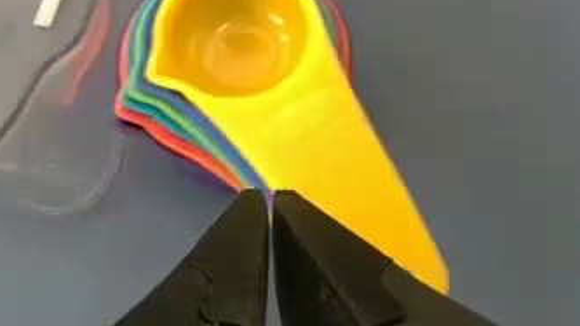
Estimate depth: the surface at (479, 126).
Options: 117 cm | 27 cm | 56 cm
27 cm
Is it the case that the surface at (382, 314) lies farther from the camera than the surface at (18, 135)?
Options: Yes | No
No
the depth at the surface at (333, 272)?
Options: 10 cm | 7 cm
7 cm
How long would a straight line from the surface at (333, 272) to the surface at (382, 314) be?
1 cm
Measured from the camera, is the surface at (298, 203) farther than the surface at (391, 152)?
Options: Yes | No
No
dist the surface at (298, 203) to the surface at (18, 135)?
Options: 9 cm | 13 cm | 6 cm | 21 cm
21 cm
